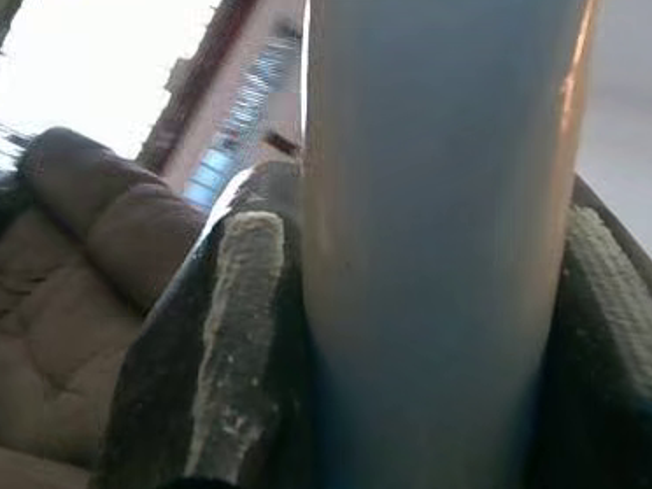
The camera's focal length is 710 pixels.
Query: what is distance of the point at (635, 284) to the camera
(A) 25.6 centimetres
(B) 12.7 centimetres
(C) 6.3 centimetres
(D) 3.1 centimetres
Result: C
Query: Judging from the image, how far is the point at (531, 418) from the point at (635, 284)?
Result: 1.5 centimetres
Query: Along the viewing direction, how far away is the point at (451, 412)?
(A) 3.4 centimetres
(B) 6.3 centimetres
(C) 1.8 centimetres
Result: B
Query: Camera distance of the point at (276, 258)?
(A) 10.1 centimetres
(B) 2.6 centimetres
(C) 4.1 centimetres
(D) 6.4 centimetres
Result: D
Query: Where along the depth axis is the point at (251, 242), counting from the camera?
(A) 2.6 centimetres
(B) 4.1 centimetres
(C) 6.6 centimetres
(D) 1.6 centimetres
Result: C
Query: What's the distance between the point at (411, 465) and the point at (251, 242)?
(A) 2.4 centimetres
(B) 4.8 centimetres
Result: A
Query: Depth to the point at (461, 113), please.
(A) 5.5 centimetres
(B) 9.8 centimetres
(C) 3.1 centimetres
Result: A
